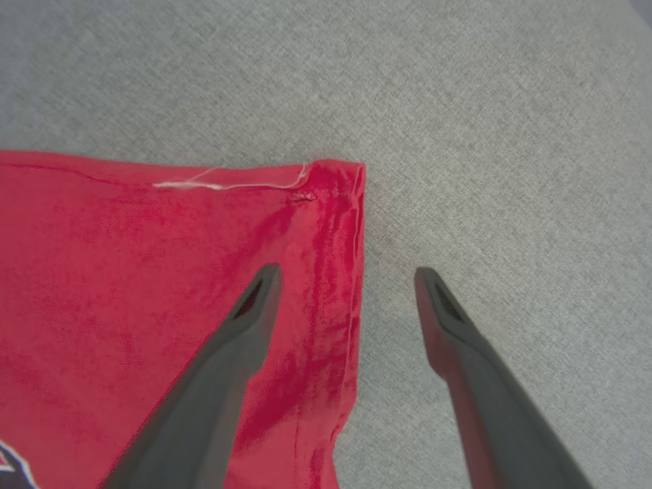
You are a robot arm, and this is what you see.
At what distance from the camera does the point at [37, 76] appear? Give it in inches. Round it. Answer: 5 in from the camera.
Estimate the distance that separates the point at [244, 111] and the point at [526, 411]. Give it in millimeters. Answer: Somewhere around 145 mm.
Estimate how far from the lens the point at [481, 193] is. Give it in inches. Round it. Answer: Close to 6 in.
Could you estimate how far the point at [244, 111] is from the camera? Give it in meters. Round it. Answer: It's about 0.15 m away.
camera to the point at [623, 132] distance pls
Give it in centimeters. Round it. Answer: The depth is 18 cm.
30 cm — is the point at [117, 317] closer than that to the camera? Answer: yes
